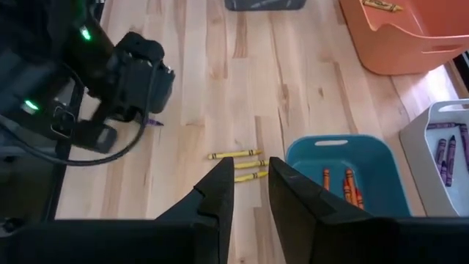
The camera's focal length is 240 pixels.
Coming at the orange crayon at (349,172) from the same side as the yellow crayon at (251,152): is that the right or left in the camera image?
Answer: left
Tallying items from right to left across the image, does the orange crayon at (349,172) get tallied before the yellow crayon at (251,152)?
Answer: yes
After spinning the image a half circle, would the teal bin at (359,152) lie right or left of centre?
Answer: left
